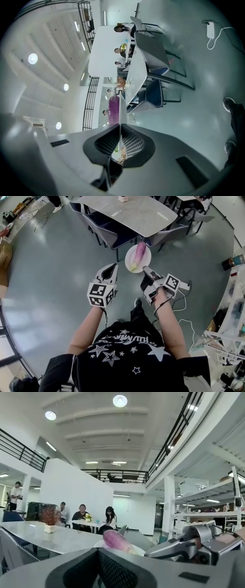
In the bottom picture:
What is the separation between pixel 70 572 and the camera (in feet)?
0.147

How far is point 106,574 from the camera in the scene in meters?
0.072

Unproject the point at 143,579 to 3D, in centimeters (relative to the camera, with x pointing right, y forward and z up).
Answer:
(1.9, 4.5, -5.7)

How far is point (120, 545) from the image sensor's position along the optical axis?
21.7 centimetres

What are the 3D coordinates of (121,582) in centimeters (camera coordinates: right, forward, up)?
(0.5, 5.5, -7.6)

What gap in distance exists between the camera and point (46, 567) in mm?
40

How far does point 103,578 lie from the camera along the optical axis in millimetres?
73

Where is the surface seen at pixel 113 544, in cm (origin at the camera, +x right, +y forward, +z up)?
(-1.9, 22.4, -14.8)

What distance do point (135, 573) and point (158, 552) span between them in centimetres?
13.7

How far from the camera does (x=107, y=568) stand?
2.87 inches

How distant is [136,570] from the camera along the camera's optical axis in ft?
0.180

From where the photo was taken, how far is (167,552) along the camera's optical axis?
152 millimetres

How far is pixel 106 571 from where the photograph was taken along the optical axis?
0.073 m
